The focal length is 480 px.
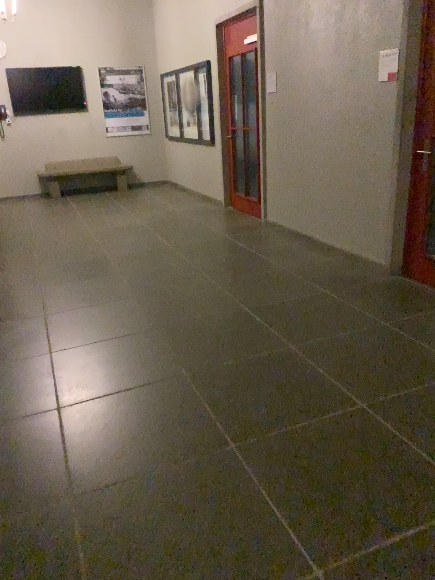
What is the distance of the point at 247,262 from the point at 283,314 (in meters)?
1.27

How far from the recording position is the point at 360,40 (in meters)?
3.88

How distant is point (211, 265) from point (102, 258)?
1206mm

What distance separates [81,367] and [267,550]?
64.1 inches

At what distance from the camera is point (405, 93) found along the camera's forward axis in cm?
354

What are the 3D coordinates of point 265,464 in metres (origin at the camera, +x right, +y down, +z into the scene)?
(0.20, 0.75, 1.99)

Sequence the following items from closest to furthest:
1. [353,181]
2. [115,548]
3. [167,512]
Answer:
[115,548]
[167,512]
[353,181]

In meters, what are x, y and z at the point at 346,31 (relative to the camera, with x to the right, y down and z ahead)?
(1.08, -2.09, 4.00)

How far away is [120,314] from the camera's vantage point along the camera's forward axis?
140 inches

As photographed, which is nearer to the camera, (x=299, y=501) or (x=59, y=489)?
(x=299, y=501)

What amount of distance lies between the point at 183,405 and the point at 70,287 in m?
2.16

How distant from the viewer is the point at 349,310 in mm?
3365

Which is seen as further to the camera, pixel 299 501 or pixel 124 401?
pixel 124 401

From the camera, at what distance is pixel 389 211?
3.86 m

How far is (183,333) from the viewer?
3215 millimetres

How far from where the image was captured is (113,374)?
9.07 ft

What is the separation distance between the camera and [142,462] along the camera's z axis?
2.06m

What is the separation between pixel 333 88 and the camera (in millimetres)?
4297

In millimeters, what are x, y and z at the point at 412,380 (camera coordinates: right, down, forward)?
(1025, 508, 2521)

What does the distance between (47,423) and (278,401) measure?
1.14 metres

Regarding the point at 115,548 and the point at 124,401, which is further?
the point at 124,401

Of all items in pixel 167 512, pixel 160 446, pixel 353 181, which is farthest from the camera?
pixel 353 181

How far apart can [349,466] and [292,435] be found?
29 cm
